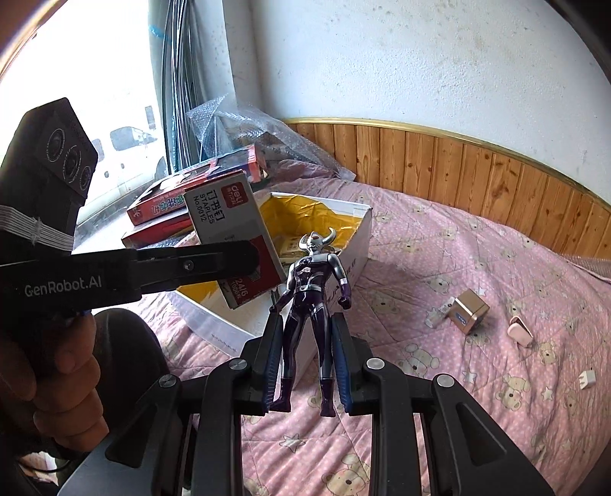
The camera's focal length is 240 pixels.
The scene depth at point column 312, row 366 is 30.4 cm.
Between point column 306, row 263 and point column 208, row 130, the one that comes first in depth is point column 306, row 263.
The difference in camera distance, point column 422, row 139 minus point column 235, row 230, is 44.4 cm.
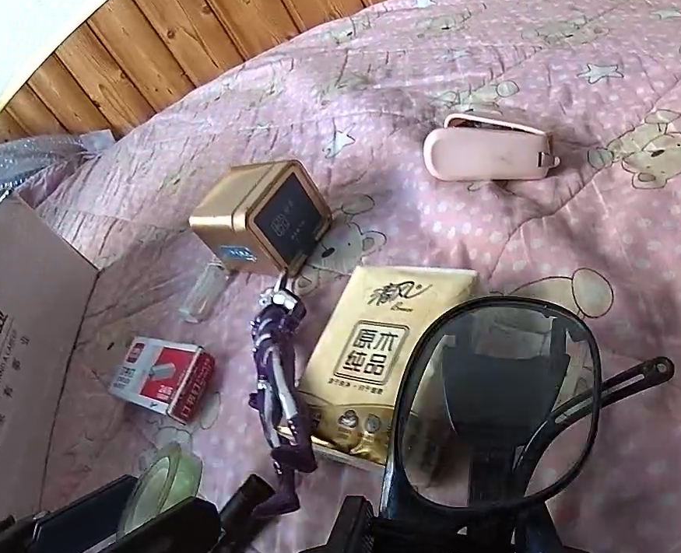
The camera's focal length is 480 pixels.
The scene depth at point column 193, row 473 is 14.9 cm.
Between point column 144, row 96 and point column 649, row 448, the one that comes first in depth is point column 649, row 448.
The difference in camera distance, point column 141, row 223 minus point column 453, row 129, is 20.0 cm.
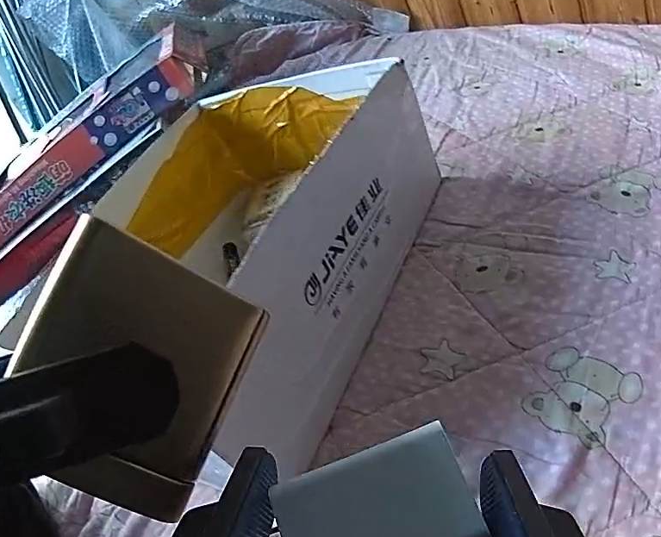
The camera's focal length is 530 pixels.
The scene depth at point column 566, row 364 is 27.6 cm.
Between point column 358, row 266 and point column 554, row 11, the one that comes first in depth is point column 358, row 266.
The difference in camera distance, point column 399, row 188 minus point column 349, row 508, is 27.5 cm.
